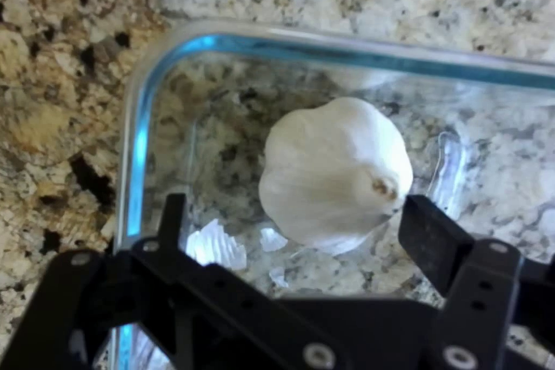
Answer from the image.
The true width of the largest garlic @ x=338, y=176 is 0.062 meters.
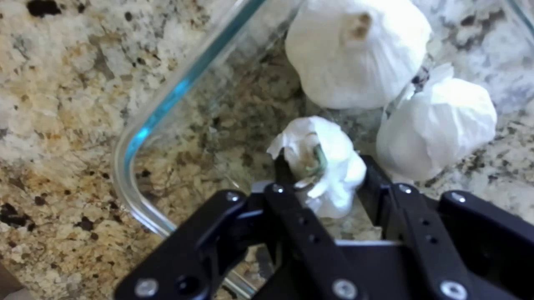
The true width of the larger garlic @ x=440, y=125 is 0.035 meters.
